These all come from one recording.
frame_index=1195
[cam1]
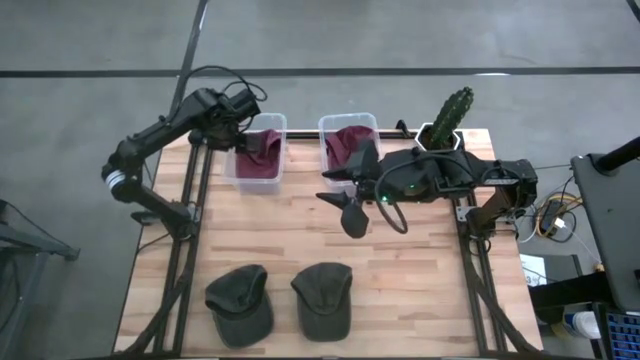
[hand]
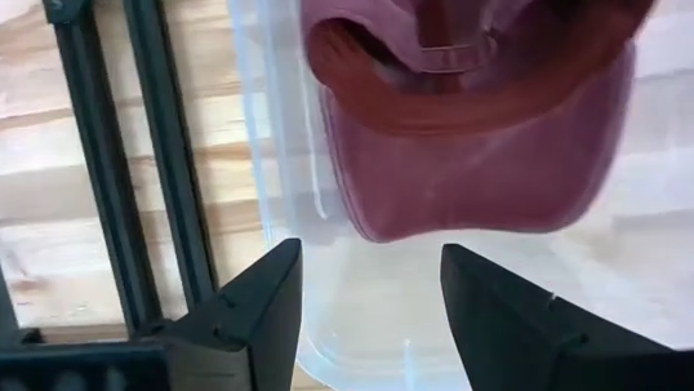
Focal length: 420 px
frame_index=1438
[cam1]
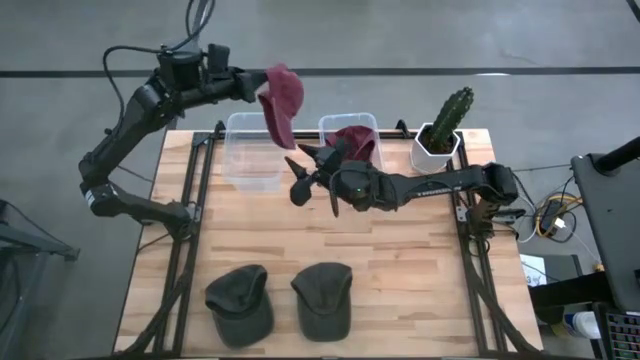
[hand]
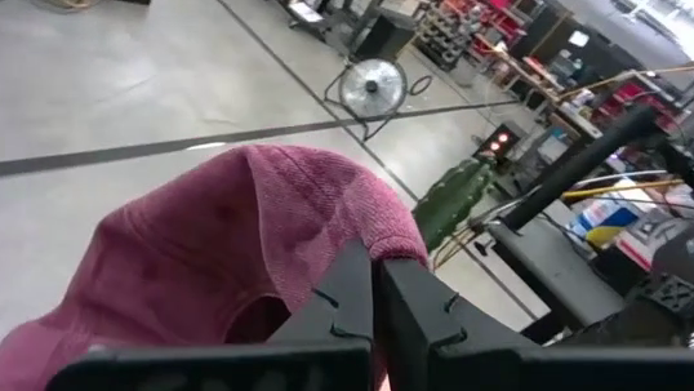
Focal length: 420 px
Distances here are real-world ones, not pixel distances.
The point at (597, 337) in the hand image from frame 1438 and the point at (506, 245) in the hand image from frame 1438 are 0.37 meters apart.
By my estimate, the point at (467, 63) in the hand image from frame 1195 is 0.27 meters from the camera.
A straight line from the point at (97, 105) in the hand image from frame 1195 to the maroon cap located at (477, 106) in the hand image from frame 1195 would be 0.26 meters long.
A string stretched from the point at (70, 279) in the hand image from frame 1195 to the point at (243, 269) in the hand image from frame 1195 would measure 0.13 meters.
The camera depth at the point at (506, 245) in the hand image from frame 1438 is 0.95 meters.
